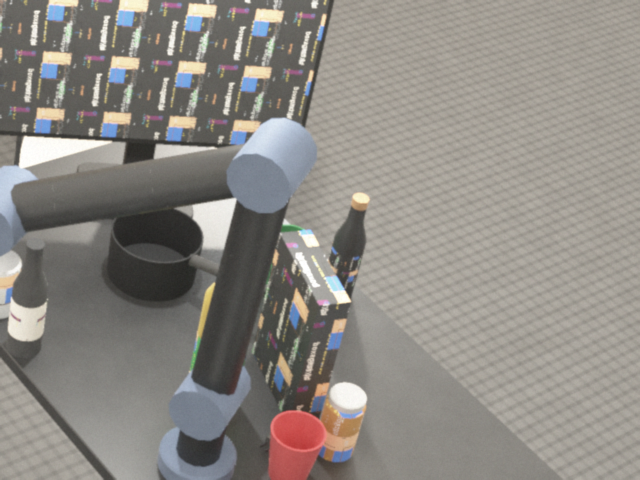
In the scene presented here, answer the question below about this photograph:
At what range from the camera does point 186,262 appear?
10.057 feet

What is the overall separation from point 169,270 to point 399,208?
2025 millimetres

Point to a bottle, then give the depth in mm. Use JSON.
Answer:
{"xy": [28, 304], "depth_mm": 2841}

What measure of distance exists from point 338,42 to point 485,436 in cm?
287.8

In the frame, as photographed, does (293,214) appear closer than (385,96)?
Yes

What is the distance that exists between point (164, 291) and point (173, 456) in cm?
42.1

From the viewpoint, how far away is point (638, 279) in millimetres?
4965

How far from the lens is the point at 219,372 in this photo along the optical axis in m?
2.62

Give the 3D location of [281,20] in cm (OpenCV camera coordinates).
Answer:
(-7.1, -40.5, 312.8)

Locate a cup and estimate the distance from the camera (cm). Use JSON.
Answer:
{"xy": [294, 445], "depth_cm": 282.9}

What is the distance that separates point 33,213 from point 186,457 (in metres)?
0.52

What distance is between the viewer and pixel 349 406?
2.79m

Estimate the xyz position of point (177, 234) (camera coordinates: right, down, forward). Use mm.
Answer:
(-268, -10, 3193)

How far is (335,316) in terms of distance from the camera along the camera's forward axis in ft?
9.10

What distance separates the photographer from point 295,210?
4.90m

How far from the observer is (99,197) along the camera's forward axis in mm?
2445

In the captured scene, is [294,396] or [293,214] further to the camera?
[293,214]

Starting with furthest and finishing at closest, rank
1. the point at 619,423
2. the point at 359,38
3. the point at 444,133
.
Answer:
1. the point at 359,38
2. the point at 444,133
3. the point at 619,423

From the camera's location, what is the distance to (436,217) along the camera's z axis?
16.438 ft
